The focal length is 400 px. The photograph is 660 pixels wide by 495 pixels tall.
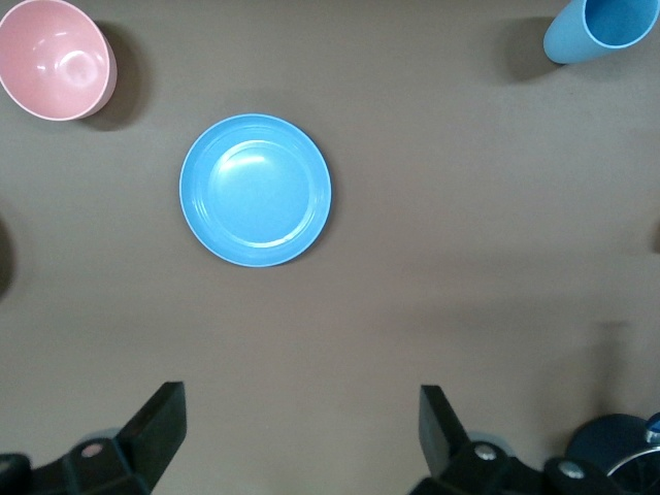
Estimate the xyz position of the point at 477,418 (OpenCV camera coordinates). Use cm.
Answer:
(22.1, 25.8, 60.4)

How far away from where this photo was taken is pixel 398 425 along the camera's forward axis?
0.607 m

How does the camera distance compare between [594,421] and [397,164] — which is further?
[594,421]

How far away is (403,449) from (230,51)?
0.624 meters

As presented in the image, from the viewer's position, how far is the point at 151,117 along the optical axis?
20.80 inches

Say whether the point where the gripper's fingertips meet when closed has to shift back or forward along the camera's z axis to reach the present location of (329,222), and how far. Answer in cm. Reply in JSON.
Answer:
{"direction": "forward", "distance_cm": 38.8}

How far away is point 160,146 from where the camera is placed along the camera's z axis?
53.5cm

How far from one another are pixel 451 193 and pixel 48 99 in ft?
1.755

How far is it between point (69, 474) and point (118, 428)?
622mm

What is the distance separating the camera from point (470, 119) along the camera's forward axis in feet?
1.722

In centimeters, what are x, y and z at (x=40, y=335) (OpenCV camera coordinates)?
(-43.3, 12.8, 58.6)

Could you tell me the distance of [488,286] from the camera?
1.857 ft

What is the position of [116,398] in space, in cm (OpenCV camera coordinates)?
(-33.0, 22.8, 60.3)

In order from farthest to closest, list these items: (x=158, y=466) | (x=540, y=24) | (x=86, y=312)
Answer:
(x=86, y=312)
(x=540, y=24)
(x=158, y=466)

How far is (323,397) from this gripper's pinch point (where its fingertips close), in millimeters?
466

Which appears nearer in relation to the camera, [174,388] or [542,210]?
[174,388]

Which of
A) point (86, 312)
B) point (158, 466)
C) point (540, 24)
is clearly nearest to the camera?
point (158, 466)

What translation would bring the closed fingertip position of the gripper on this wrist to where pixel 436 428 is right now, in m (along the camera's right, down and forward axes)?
(0.043, -0.005, -0.042)

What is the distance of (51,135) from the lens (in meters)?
0.534

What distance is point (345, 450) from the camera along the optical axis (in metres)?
0.615

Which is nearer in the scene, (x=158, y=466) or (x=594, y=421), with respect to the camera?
(x=158, y=466)

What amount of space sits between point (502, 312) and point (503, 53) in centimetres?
35.1

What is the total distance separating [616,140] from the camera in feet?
1.733

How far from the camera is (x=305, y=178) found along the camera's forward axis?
535 mm

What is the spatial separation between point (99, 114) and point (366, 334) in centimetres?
47.4

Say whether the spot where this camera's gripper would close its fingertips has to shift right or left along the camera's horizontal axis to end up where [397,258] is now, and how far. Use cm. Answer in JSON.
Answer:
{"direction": "right", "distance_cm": 10.2}

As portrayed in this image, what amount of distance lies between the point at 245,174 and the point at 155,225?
14.8 cm
